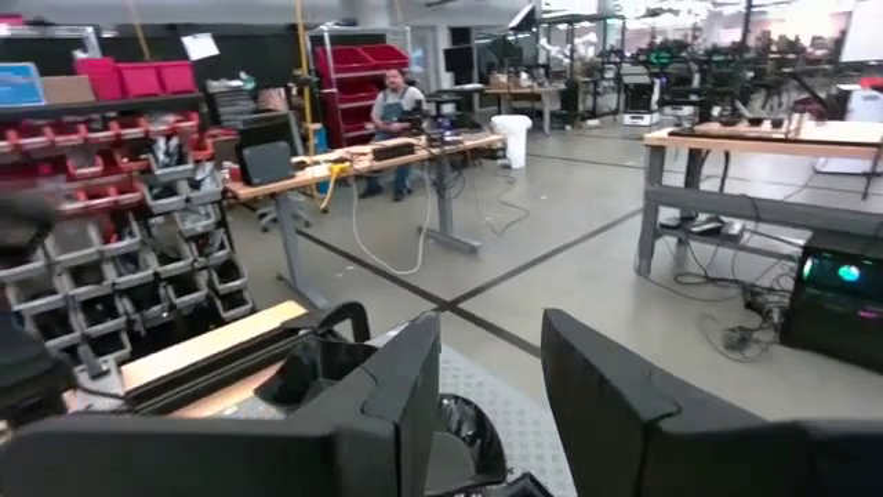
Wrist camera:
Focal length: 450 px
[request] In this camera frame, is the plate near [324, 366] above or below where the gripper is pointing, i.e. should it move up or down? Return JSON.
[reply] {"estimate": "down"}
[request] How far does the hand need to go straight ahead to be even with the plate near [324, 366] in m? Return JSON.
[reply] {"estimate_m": 0.254}
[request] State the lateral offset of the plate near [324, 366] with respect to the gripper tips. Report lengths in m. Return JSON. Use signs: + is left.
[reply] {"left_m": 0.121}
